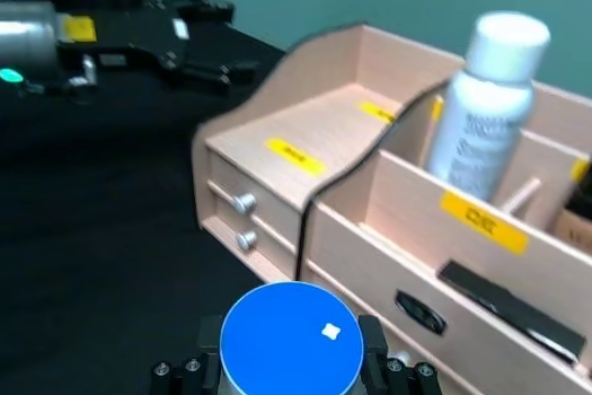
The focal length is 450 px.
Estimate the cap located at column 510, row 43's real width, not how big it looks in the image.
0.034 meters
